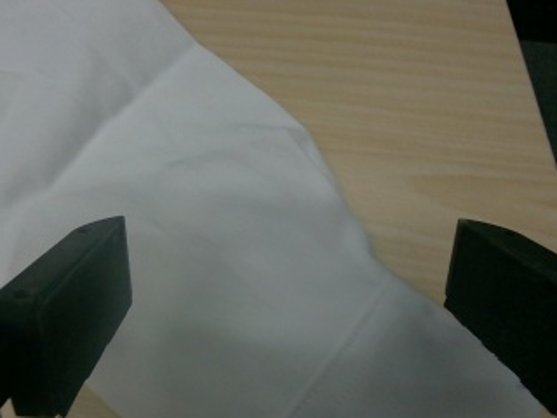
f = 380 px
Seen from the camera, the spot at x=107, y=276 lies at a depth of 0.076 m.
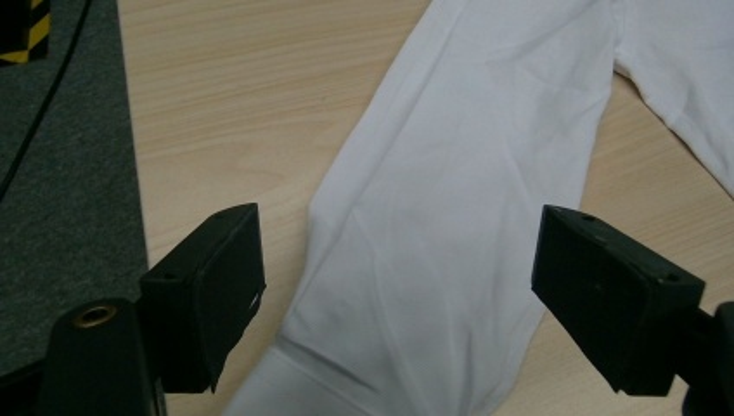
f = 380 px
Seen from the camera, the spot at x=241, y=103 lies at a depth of 0.189 m.
